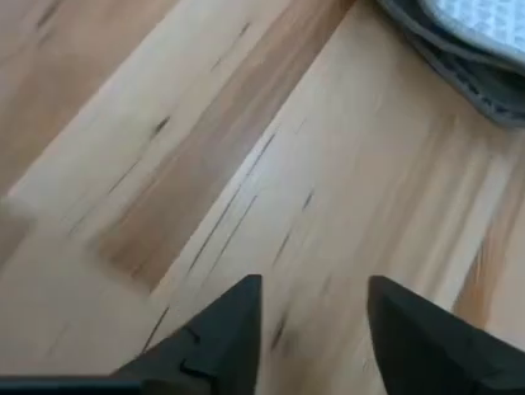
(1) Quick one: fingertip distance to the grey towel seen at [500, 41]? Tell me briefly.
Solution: approx 125 mm
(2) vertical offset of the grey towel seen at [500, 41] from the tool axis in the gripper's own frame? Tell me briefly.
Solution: The gripper should go 68 mm up.
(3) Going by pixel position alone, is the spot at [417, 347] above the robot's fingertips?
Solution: No.
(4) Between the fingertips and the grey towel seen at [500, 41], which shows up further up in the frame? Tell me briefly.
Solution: In the frame, the grey towel seen at [500, 41] appears further up.
